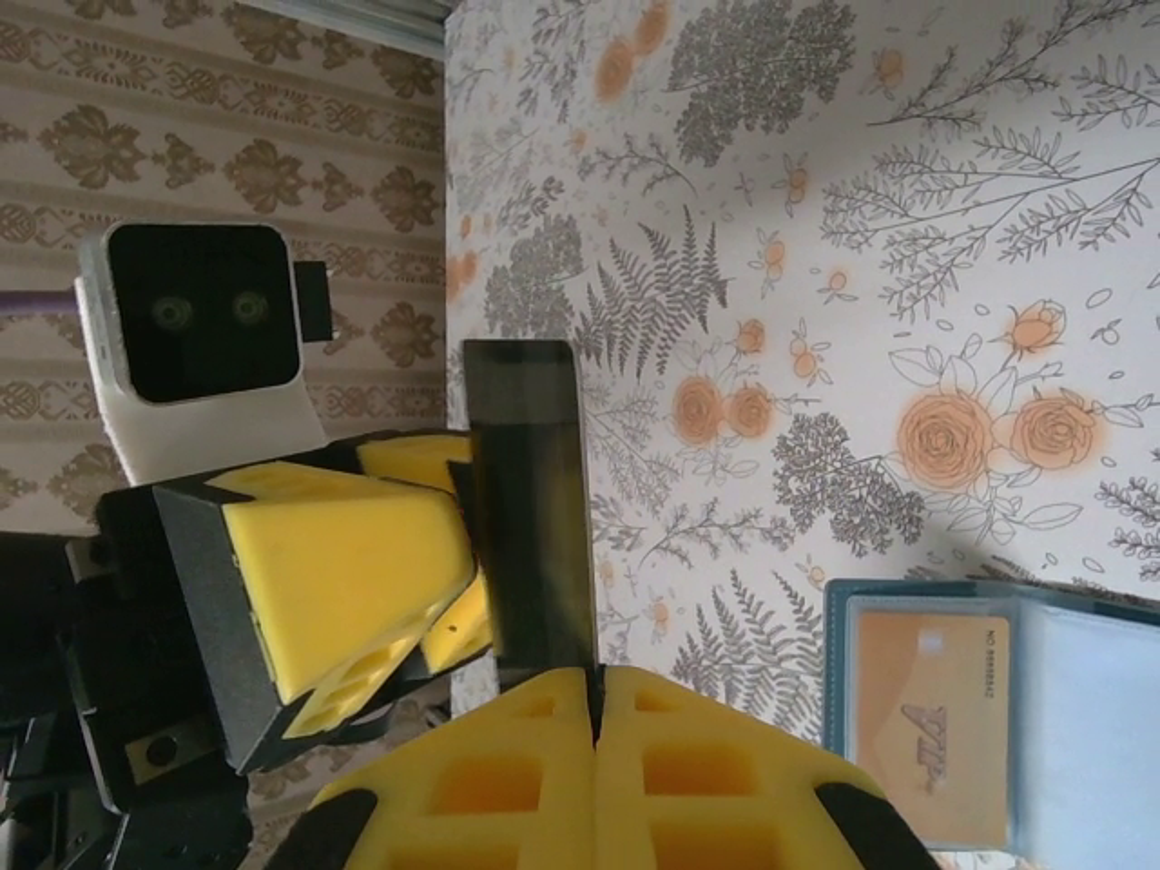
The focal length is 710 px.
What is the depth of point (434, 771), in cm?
6.7
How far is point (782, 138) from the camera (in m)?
0.355
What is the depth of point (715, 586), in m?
0.402
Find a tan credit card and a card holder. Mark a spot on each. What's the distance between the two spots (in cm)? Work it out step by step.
Tan credit card: pixel (932, 669), depth ≈ 26.5 cm
Card holder: pixel (997, 702), depth ≈ 26.0 cm
Offset across the image ≈ 2.5 cm
Depth offset = 26.5 - 26.0 = 0.5 cm
Distance = sqrt(offset across the image^2 + depth offset^2) = sqrt(2.5^2 + 0.5^2) = 2.5 cm
